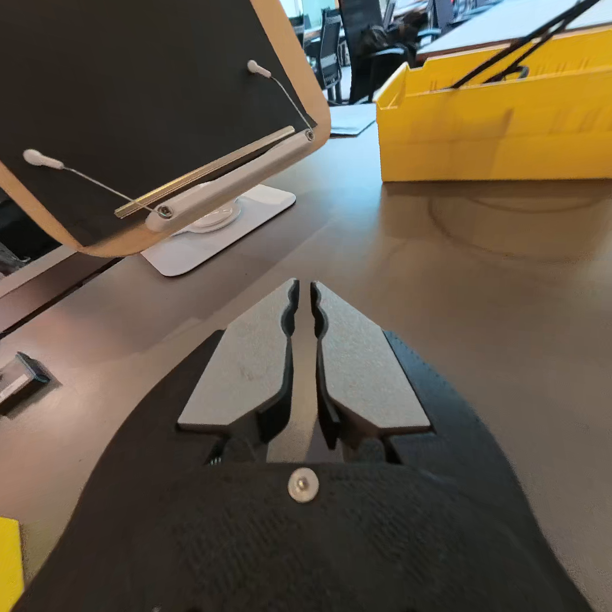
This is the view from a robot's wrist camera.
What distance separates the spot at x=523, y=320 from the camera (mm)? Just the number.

193

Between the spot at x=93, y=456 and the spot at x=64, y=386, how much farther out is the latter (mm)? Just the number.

50

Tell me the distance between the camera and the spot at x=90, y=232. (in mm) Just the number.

208

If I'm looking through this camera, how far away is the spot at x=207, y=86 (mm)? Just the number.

256

